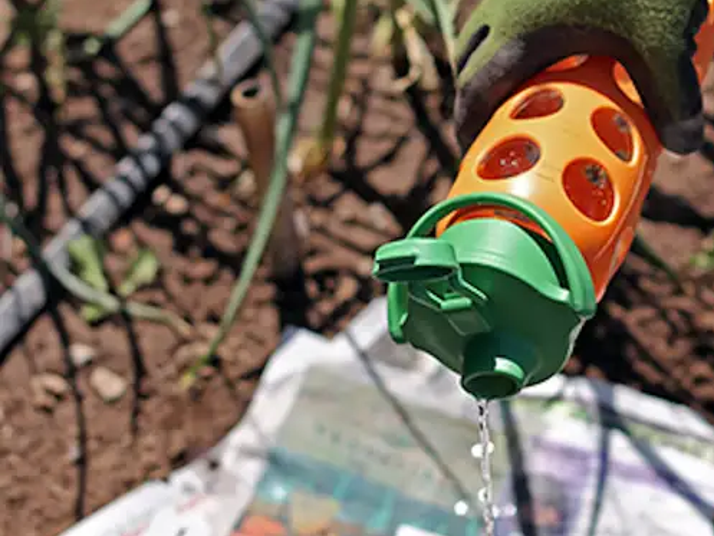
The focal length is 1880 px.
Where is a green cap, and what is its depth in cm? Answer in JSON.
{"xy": [489, 293], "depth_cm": 71.7}
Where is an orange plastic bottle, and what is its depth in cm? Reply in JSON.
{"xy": [535, 222], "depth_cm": 71.6}
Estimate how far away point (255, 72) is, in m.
1.15
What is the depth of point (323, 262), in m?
1.08
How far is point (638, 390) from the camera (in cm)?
103.4
